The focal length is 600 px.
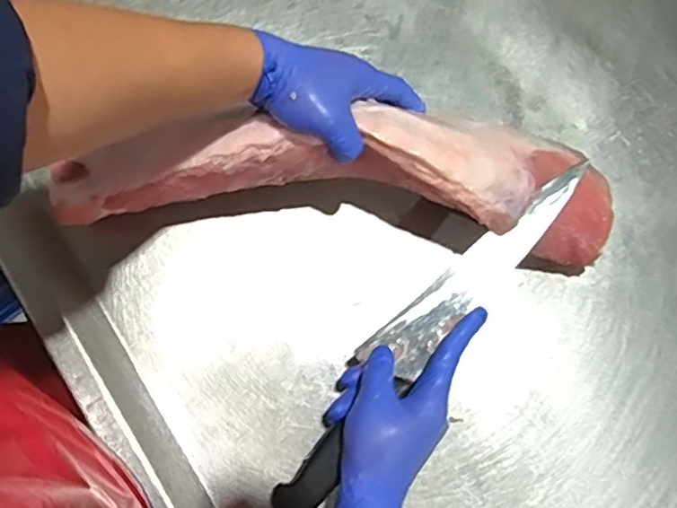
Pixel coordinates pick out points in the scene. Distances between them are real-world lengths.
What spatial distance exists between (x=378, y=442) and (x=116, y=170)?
29.0 centimetres

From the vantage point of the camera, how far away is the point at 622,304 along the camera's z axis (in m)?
0.538

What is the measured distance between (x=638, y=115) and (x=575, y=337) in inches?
8.74

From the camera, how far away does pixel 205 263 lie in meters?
0.540

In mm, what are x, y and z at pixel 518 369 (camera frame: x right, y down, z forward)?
(159, 102, 527)

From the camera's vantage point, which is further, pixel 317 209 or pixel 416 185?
pixel 317 209

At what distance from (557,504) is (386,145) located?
33.1cm

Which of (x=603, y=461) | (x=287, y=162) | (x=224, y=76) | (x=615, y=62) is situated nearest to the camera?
(x=224, y=76)

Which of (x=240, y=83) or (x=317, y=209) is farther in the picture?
(x=317, y=209)

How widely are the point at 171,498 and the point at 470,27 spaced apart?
0.504m

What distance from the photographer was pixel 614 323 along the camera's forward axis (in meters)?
0.534

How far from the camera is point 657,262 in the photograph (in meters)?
0.543

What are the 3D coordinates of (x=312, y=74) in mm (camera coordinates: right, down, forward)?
(-18, -127, 424)

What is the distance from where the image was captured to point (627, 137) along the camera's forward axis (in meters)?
0.564

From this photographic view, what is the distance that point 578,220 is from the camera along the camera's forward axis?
50.4 centimetres

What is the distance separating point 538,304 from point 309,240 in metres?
0.215

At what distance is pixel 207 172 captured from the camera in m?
0.460

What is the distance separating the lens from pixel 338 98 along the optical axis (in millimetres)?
435

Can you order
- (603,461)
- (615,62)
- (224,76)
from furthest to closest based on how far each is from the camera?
(615,62) → (603,461) → (224,76)

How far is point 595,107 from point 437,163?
222 millimetres

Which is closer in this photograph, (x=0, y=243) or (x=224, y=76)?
(x=224, y=76)

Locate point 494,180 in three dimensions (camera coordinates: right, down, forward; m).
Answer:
(0.121, -0.057, 0.466)

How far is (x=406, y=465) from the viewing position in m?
0.432
